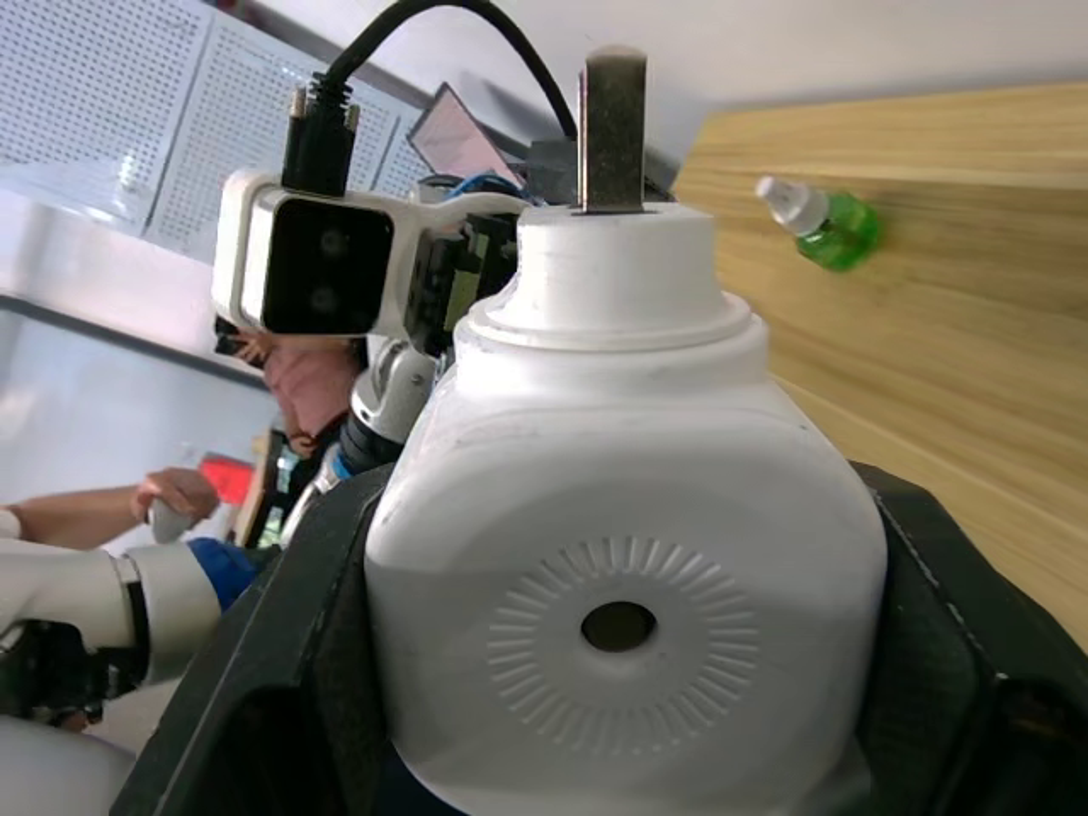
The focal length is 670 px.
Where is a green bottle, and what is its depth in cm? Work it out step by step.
Pixel: (837, 228)
Opposite edges: (798, 250), (827, 192)
Span in pixels = √((827 − 798)² + (250 − 192)²) = 65 px
Real span ≈ 3.8 cm
Depth = focal length × real span ÷ span in pixels = 670 × 3.8 ÷ 65 = 39.2 cm
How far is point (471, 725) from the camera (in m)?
0.075
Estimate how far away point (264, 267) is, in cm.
18.5
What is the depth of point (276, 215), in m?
0.181
